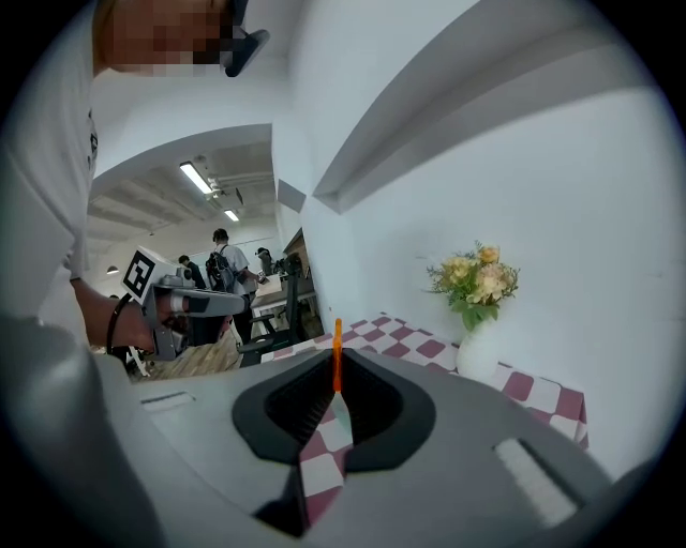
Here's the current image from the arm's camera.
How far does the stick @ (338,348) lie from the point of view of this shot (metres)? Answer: Depth: 0.108 m.
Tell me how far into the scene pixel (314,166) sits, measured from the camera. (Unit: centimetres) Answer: The depth is 78.4 cm.
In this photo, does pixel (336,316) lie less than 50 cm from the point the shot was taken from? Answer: Nope
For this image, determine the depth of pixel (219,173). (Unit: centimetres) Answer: 270.0 cm, roughly.
